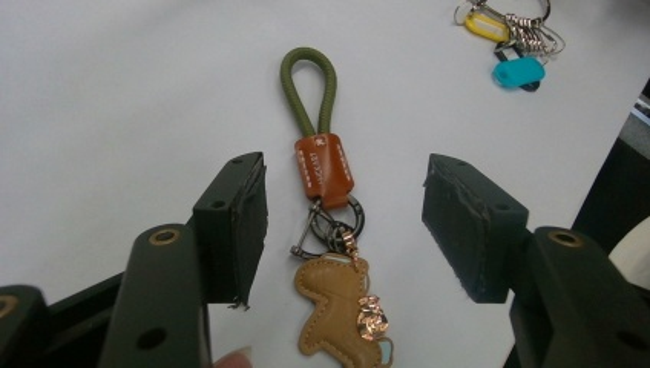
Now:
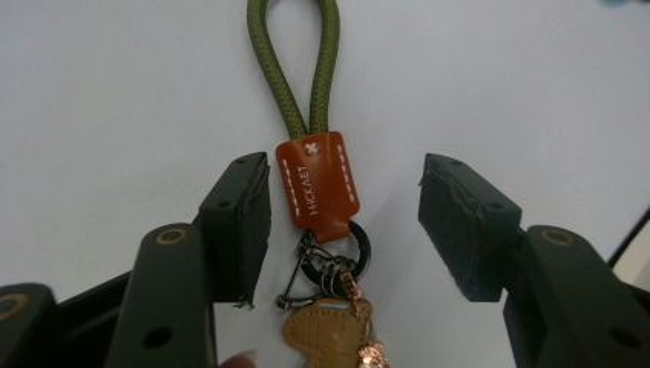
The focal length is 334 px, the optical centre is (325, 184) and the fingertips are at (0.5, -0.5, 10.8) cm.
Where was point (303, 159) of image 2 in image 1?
[314, 148]
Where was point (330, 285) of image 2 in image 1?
[334, 243]
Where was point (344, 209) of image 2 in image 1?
[343, 185]
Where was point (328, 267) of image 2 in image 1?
[332, 228]
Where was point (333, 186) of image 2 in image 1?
[335, 167]
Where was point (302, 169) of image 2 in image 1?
[313, 154]
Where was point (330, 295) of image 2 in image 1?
[334, 250]
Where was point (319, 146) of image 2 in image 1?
[325, 141]
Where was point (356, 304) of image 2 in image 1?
[355, 259]
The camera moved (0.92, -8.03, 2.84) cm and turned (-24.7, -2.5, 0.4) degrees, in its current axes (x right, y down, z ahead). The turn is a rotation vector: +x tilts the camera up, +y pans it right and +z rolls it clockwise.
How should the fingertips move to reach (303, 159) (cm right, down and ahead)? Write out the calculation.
In image 1: (314, 148)
Lens distortion: small
Corrected for the turn = (314, 148) rotated by (24.7, 2.5, -0.4) degrees = (327, -15)
Disparity in y = -15 - 159 = -174 px
Pixels from centre = -15 - 184 = -199 px
Depth = (focal length * move down - pixels from centre * move ahead) / disparity = (334 * (-8.03) - (-199) * 2.84) / (-174) = (-2682.02 - (-565.16)) / (-174) = -2116.86 / (-174) = 12.2 cm
Right of the camera = (x - centre x) * depth / focal length = (303 - 325) * 12.2 / 334 = -0.8 cm
Down from the camera = (y - centre y) * depth / focal length = (159 - 184) * 12.2 / 334 = -0.9 cm
Offset = (right, down, depth) - fingertips = (-0.8, -0.9, 12.2) - (0.5, -0.5, 10.8) = (-1.3, -0.4, 1.4) cm
Between the fingers? maybe
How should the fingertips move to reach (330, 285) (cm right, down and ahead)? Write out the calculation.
In image 1: (334, 243)
Lens distortion: small
Corrected for the turn = (334, 243) rotated by (24.7, 2.5, -0.4) degrees = (349, 96)
Disparity in y = 96 - 285 = -189 px
Pixels from centre = 96 - 184 = -88 px
Depth = (focal length * move down - pixels from centre * move ahead) / disparity = (334 * (-8.03) - (-88) * 2.84) / (-189) = (-2682.02 - (-249.92)) / (-189) = -2432.1 / (-189) = 12.9 cm
Right of the camera = (x - centre x) * depth / focal length = (330 - 325) * 12.9 / 334 = 0.2 cm
Down from the camera = (y - centre y) * depth / focal length = (285 - 184) * 12.9 / 334 = 3.9 cm
Offset = (right, down, depth) - fingertips = (0.2, 3.9, 12.9) - (0.5, -0.5, 10.8) = (-0.3, 4.4, 2.1) cm
Between the fingers? no
